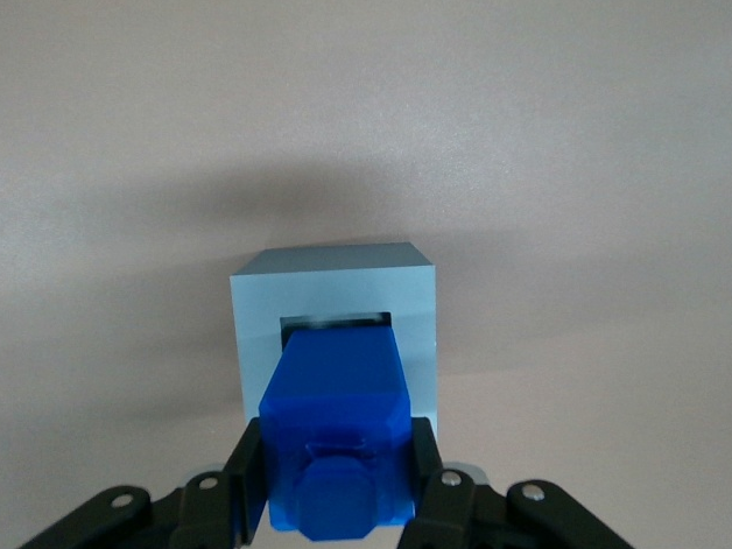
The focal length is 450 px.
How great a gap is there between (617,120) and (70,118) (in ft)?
1.044

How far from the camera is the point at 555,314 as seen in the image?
289 mm

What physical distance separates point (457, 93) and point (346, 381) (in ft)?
0.622

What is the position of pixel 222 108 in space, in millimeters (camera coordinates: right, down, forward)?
(-82, -95, 256)

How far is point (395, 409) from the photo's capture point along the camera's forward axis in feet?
0.435

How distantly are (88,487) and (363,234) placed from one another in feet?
0.823

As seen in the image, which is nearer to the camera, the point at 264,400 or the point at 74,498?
the point at 264,400

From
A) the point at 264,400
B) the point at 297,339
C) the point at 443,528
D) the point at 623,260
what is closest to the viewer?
the point at 443,528

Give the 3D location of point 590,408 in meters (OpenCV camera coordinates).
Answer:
(0.154, 0.092, 0.303)

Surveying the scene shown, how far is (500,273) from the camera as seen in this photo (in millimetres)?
282

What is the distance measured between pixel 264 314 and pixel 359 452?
90mm

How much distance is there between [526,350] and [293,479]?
8.05 inches

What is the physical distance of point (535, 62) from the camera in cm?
25.7

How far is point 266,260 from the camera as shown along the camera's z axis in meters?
0.236

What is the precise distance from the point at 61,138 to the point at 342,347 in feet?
0.696

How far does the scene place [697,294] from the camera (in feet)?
0.950

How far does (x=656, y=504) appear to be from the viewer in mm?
321

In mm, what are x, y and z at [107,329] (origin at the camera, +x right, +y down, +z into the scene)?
(-161, 34, 280)

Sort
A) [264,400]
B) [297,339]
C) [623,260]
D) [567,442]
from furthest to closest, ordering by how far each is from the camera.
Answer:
[567,442], [623,260], [297,339], [264,400]

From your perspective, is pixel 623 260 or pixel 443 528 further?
pixel 623 260

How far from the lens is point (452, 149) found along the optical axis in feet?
0.870

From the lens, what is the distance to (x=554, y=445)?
30.8cm

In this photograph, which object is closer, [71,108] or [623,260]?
[71,108]
